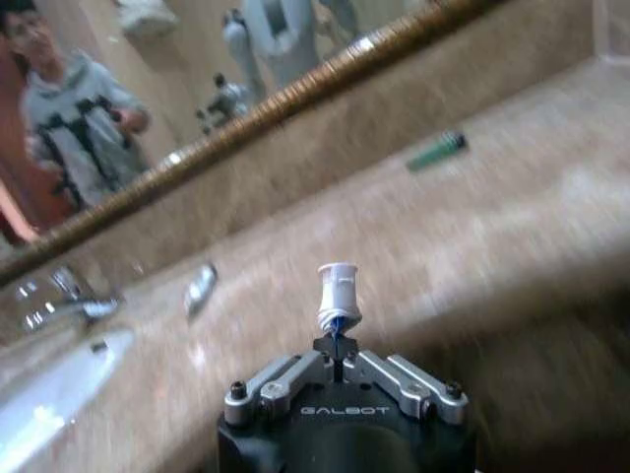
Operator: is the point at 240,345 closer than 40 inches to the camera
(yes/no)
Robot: yes
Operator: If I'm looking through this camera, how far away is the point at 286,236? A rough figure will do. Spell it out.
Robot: twenty-four inches
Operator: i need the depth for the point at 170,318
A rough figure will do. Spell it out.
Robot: twenty-two inches
